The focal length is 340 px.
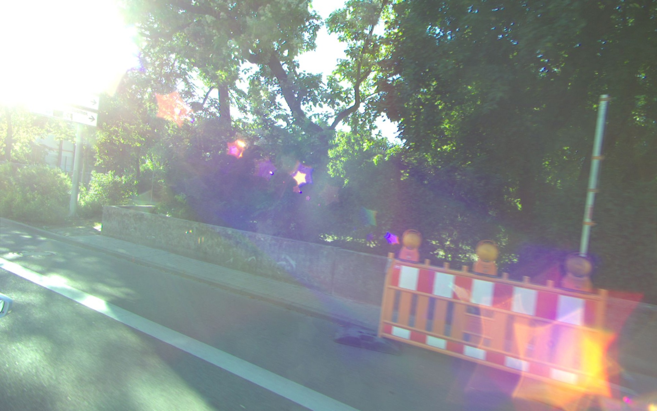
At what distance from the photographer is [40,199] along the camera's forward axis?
11.9 m

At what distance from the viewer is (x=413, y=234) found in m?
6.63

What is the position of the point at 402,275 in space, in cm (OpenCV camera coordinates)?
(86, 69, 398)

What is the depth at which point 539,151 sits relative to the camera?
7.14m

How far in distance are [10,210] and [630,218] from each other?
616 inches

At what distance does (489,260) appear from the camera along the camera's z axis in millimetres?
10713

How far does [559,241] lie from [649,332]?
1935mm

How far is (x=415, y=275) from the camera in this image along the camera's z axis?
3.94 meters

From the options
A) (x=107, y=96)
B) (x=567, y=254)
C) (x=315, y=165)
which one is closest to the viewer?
(x=567, y=254)

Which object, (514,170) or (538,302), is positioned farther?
(514,170)

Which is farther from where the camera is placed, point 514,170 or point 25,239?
point 25,239

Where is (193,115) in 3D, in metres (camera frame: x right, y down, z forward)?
(-6.44, -4.49, 15.91)

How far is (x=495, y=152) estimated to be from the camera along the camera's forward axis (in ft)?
22.5

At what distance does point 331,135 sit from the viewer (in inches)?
338

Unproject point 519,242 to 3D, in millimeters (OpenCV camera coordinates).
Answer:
(3780, 531, 6736)

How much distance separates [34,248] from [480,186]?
365 inches

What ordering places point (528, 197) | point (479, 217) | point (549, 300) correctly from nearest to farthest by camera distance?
point (549, 300)
point (479, 217)
point (528, 197)

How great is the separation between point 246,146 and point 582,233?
8.27 meters

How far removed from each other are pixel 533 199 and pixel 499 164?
4.57 feet

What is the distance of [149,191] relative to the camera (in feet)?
104

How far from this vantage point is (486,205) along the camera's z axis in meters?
6.59

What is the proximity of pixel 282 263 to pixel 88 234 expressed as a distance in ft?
21.1

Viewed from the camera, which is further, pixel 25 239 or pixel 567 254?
pixel 25 239
